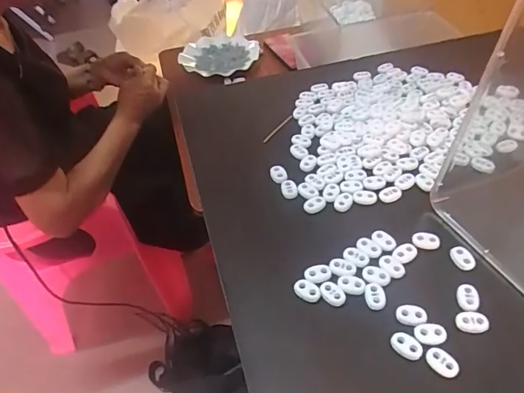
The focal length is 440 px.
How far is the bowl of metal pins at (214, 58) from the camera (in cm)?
105.7
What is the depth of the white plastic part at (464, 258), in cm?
36.5
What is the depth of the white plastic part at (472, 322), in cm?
32.8
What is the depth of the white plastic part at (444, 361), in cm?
30.9
